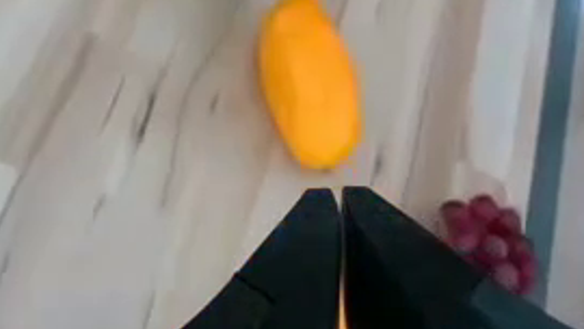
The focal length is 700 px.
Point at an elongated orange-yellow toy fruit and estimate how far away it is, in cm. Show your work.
Location: (312, 94)
Edge pixels: (263, 95), (352, 66)
Size in the image = √((352 - 263)² + (95 - 66)²) = 94 px
Real size ≈ 5.6 cm
Depth = focal length × real size / size in the image = 700 × 5.6 / 94 = 41.7 cm
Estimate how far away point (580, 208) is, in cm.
52.1
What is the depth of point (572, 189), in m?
0.52
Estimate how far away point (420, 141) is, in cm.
48.3
